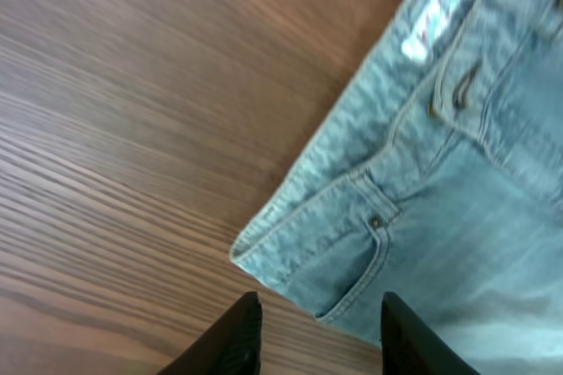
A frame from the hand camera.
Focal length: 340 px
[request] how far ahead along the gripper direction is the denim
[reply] 140 millimeters.
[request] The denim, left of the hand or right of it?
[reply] Right.
